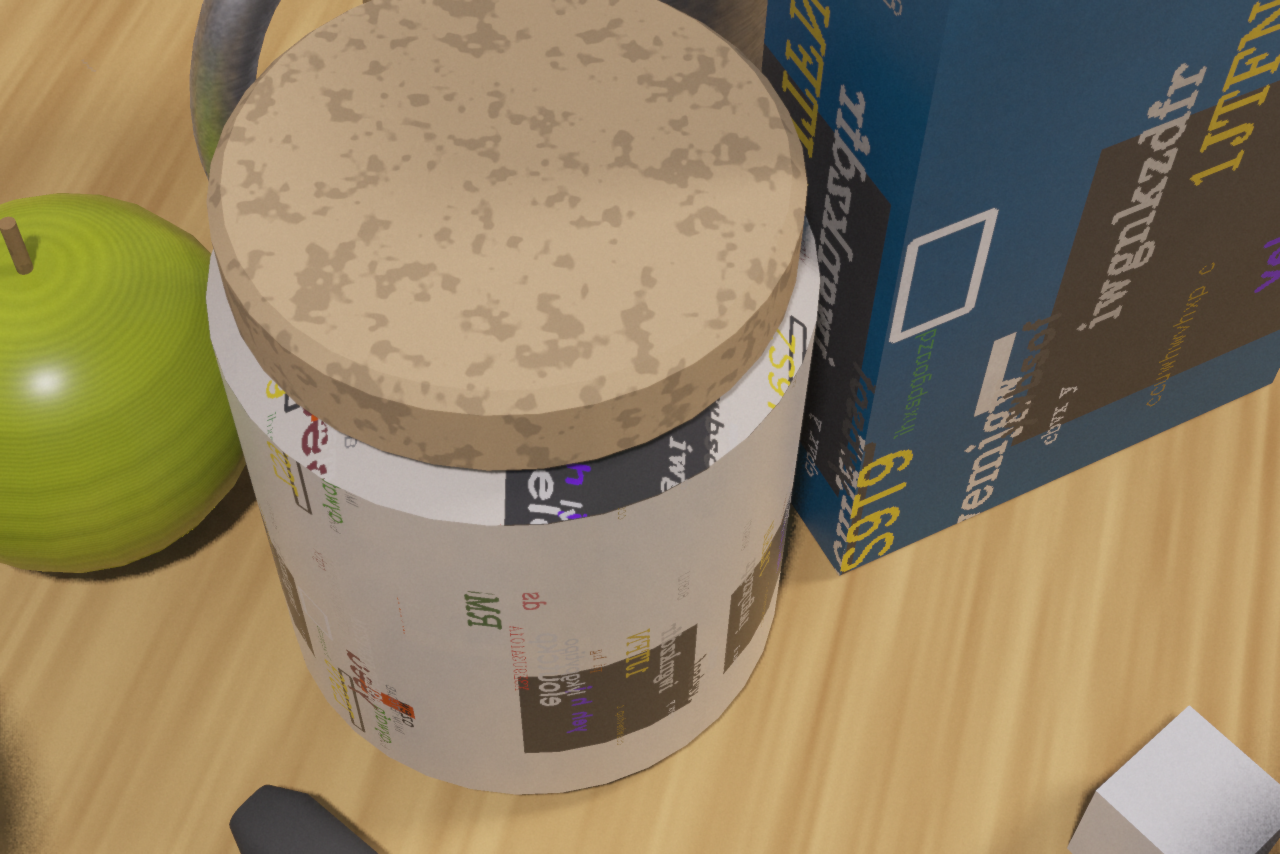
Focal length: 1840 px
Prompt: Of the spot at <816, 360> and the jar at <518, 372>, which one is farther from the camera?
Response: The spot at <816, 360>.

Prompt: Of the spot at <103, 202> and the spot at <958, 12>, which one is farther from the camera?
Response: The spot at <103, 202>.

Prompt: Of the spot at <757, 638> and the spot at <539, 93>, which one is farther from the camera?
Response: The spot at <757, 638>.

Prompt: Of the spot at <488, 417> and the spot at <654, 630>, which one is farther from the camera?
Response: The spot at <654, 630>.

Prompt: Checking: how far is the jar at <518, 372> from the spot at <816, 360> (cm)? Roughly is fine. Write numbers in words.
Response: Nine centimetres.

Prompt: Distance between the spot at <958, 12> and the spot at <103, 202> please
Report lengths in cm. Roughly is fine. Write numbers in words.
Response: Fifteen centimetres.

